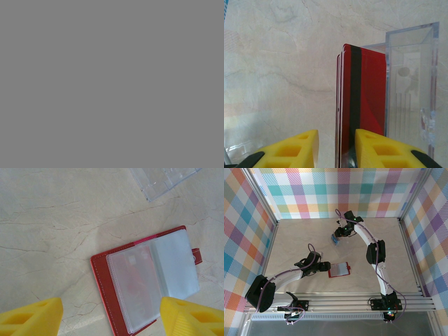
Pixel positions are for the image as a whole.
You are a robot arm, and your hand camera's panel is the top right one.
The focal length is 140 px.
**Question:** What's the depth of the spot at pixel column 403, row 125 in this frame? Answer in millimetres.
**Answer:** Estimated at 157 mm.

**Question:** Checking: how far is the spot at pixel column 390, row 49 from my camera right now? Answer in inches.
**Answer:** I'd estimate 6.5 in.

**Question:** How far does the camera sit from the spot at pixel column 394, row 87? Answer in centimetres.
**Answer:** 16.3 cm, roughly.

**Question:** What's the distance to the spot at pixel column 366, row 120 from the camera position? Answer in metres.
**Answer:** It's about 0.105 m away.

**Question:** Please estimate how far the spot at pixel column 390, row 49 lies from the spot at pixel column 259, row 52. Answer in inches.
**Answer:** Straight line: 11.6 in.

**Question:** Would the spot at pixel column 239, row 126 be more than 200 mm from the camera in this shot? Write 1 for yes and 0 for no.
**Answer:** 1

